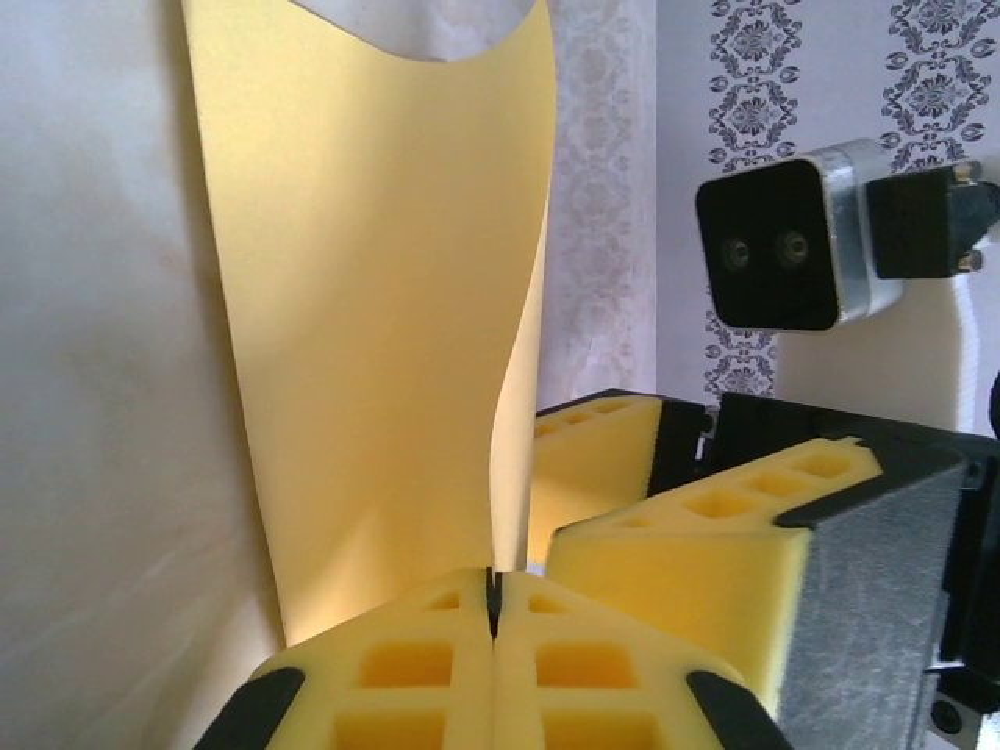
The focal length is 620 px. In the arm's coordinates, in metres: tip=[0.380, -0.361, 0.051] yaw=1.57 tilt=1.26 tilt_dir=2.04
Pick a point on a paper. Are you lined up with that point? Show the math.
Paper: pixel (377, 313)
Where the gripper would land, going straight down: (339, 582)
Gap right in the picture ≈ 0.009 m
Gap up in the picture ≈ 0.046 m
Picture right, in the arm's axes = (cos(yaw), sin(yaw)) = (cos(1.57), sin(1.57)) = (0.001, 1.000)
Picture up, in the arm's axes = (-sin(yaw), cos(yaw)) = (-1.000, 0.001)
Move = gap right × picture right + gap up × picture up = 0.009 × (0.001, 1.000) + 0.046 × (-1.000, 0.001) = (-0.046, 0.009) m
Target = tip + move = (0.380, -0.361) + (-0.046, 0.009) = (0.334, -0.352) m
Length of the move = √((-0.046)² + 0.009²) = 0.047 m
Lined up (within 0.02 m)? 0.047 ≥ 0.02, so no
